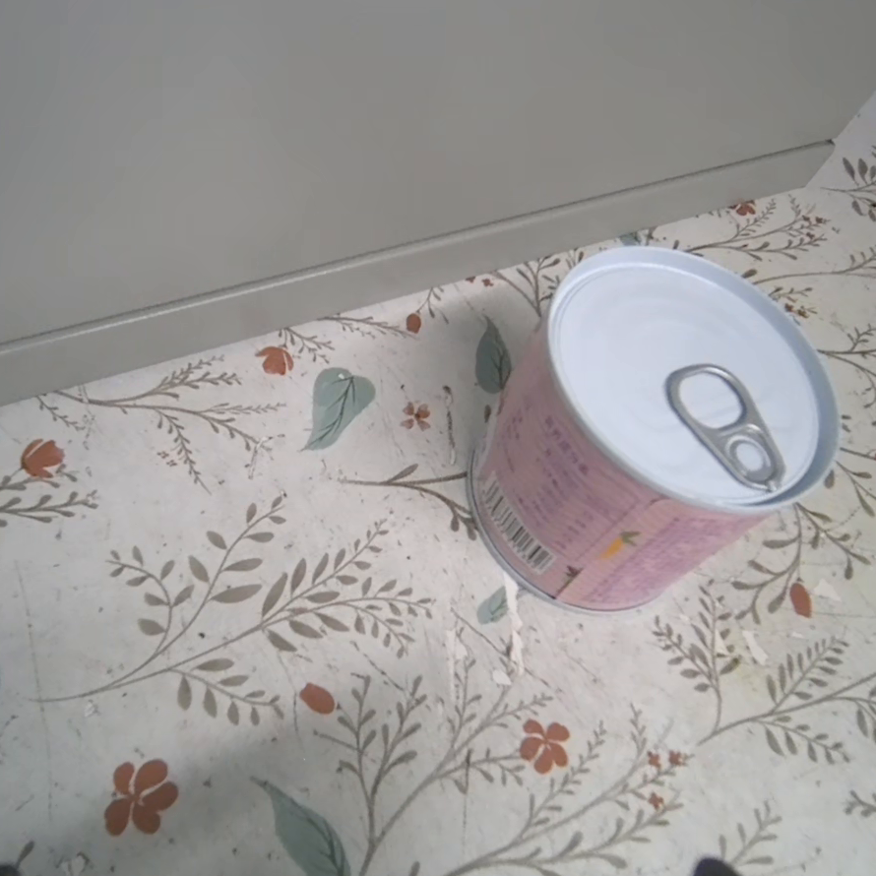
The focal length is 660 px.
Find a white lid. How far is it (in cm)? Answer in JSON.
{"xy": [650, 313], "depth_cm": 16.9}
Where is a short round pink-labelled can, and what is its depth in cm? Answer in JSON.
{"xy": [662, 428], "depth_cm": 15.3}
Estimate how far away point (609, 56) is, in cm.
19.2
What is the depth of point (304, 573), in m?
0.19
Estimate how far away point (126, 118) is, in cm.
14.4
